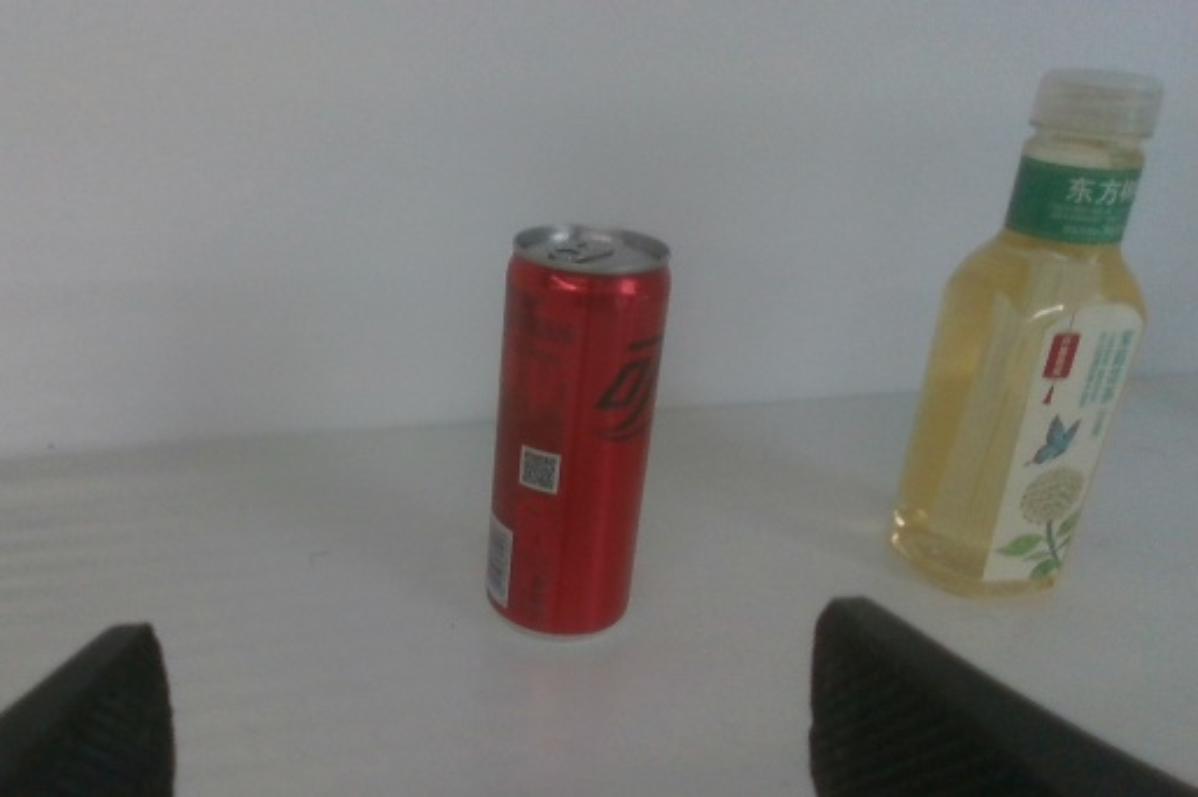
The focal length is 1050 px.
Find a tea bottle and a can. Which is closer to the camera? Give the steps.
Tea bottle: pixel (1033, 376), depth ≈ 39.4 cm
Can: pixel (576, 432), depth ≈ 35.5 cm
Depths: 35.5 < 39.4
Closer: can
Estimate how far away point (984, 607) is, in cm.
43.5
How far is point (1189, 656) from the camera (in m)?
0.408
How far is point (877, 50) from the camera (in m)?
0.553
